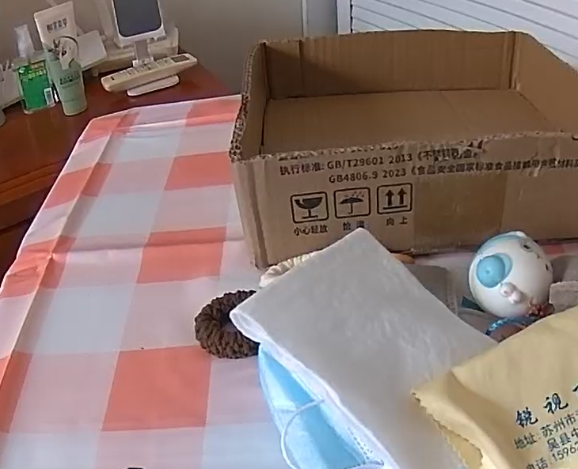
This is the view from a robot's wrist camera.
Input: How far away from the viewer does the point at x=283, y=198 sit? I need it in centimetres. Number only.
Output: 33.1
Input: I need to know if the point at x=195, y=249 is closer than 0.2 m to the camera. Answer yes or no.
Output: No
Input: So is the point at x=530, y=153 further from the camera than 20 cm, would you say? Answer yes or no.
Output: Yes
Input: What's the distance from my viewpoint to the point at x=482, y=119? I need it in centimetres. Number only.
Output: 48.6
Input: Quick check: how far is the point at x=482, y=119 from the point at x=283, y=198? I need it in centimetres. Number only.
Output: 24.3
